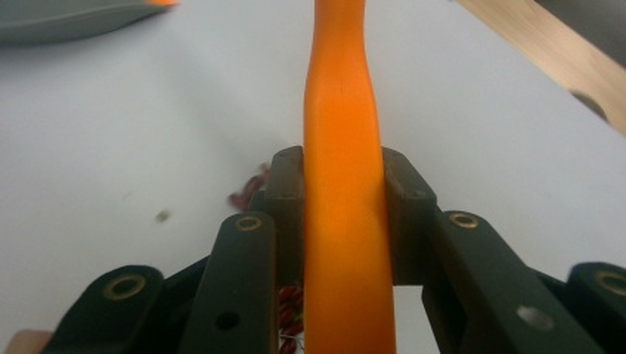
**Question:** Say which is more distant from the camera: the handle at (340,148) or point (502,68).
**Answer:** Point (502,68)

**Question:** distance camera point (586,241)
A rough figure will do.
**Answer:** ~21cm

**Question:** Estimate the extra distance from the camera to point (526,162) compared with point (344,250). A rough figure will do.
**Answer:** ~16cm

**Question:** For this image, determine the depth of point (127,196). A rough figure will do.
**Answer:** ~18cm

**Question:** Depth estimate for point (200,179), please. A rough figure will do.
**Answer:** ~19cm

